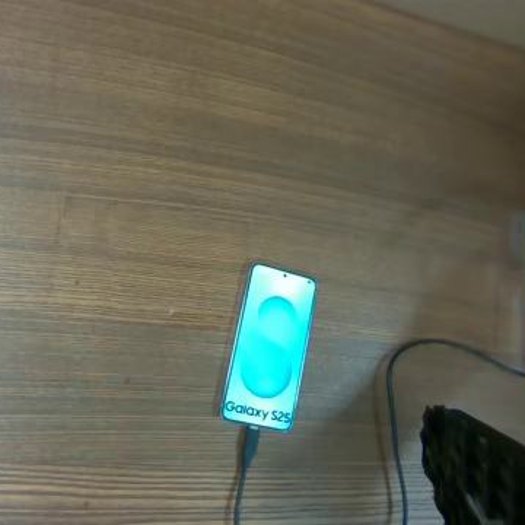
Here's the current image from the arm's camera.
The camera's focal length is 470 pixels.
The lateral shift required before the jaws line up with the phone is 6.1 centimetres to the right.
In the pointing direction, the distance still to close between the jaws and the phone is 31.1 centimetres.
